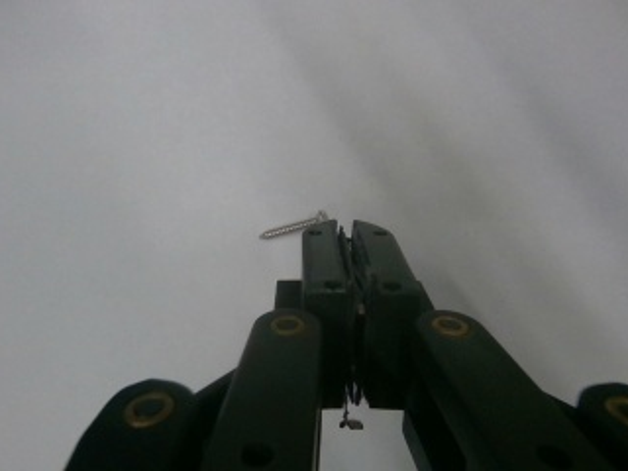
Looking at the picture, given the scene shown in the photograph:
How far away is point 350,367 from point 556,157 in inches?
5.05

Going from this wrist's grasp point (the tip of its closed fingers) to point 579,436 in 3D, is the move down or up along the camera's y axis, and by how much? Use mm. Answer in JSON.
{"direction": "down", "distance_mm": 17}

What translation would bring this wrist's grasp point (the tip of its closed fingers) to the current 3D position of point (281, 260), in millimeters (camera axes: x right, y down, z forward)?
(-18, 3, 46)

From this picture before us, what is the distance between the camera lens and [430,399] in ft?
0.219

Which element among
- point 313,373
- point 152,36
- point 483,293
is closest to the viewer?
point 313,373

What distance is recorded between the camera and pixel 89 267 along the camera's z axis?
0.161 metres

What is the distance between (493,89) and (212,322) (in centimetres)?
13.9

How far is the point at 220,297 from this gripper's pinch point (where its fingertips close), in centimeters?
6.2

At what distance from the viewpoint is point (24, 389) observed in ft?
0.508

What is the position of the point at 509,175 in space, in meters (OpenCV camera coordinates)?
(0.073, -0.022, 0.161)

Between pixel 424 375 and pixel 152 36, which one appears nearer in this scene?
pixel 424 375

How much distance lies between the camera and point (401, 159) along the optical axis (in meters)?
0.163

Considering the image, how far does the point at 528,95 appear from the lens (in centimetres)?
16.5

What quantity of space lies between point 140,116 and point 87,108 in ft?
0.075

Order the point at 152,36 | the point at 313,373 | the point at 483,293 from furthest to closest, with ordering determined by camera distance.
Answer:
the point at 152,36, the point at 483,293, the point at 313,373

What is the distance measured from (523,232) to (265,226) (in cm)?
9.4

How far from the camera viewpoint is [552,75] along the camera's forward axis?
16.6 cm

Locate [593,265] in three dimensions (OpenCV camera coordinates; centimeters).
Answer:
(10.0, 1.1, 15.4)

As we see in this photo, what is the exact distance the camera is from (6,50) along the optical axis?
0.578 ft

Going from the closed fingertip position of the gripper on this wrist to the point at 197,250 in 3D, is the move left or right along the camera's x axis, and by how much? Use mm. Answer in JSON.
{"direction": "left", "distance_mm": 50}

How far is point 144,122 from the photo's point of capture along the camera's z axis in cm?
16.9

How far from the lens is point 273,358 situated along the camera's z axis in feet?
0.212

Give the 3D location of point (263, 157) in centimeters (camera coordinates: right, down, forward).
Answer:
(-1.9, -3.0, 16.5)

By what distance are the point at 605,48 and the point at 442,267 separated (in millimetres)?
108

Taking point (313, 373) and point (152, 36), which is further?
point (152, 36)

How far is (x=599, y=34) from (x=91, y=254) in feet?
0.705
